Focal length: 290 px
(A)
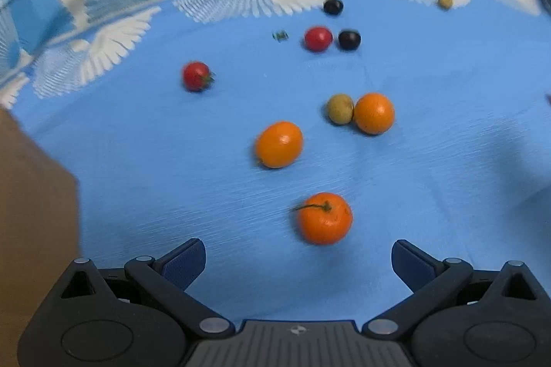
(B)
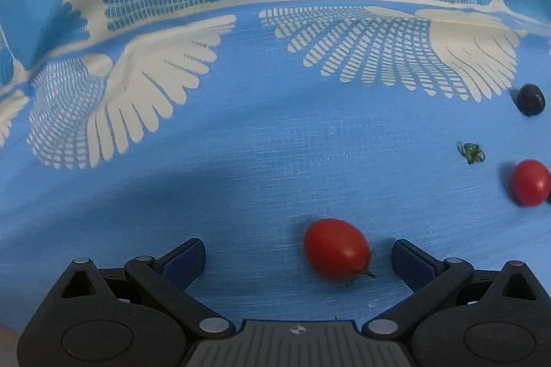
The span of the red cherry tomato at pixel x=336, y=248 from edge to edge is 3.2 centimeters.
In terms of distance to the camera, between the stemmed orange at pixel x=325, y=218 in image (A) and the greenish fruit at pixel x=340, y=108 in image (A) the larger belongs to the greenish fruit.
